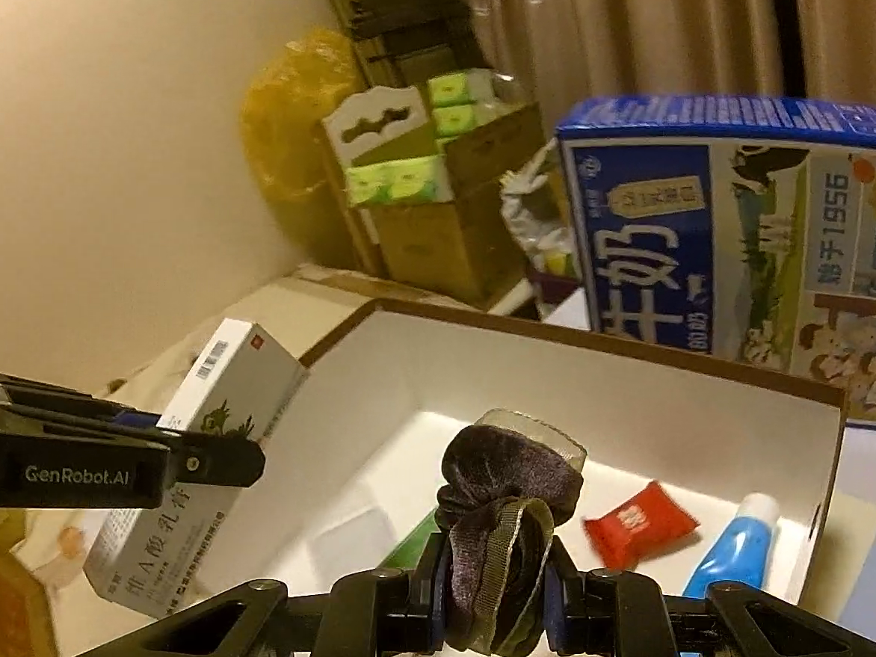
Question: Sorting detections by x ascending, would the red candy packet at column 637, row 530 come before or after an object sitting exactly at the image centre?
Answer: after

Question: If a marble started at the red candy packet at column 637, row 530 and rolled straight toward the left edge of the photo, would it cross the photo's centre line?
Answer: yes

